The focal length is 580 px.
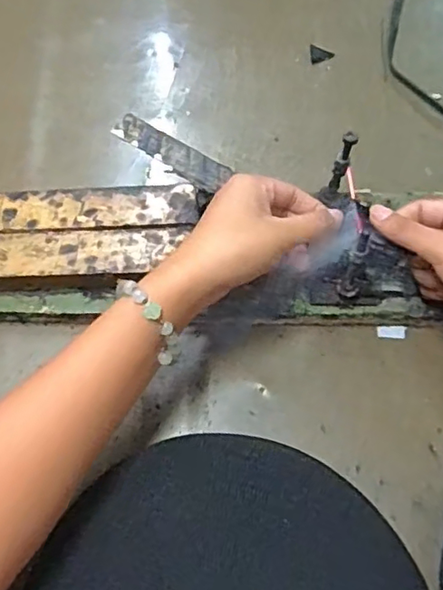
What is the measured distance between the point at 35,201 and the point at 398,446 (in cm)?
31.6

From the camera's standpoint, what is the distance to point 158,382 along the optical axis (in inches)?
16.48

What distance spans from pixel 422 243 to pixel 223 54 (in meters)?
0.314

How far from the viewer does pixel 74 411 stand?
31.2cm

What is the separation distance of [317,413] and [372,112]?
0.288m

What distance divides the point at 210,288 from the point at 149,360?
5.5 cm

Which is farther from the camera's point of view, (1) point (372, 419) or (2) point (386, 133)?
(2) point (386, 133)

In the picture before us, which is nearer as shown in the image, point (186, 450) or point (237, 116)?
point (186, 450)

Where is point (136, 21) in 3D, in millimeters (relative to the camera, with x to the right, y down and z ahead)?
(-90, -288, 577)

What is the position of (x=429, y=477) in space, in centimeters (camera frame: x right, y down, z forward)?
(13.4, 11.6, 39.9)

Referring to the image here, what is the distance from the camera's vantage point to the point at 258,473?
0.372 metres

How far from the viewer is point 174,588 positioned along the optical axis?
34.8cm

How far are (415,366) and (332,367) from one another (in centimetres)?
5.9

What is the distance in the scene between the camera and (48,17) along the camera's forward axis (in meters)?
0.584

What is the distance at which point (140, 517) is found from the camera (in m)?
0.362

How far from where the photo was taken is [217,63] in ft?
1.837

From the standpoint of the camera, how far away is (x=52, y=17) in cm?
58.5

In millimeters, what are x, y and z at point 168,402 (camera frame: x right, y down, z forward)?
(-38, 74, 415)

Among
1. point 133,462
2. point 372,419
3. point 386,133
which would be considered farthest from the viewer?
point 386,133

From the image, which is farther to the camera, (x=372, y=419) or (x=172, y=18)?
(x=172, y=18)

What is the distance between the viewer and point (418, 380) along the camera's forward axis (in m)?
0.429

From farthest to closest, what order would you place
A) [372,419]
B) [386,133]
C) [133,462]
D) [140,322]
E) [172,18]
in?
1. [172,18]
2. [386,133]
3. [372,419]
4. [133,462]
5. [140,322]

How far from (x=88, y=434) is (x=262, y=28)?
17.89 inches
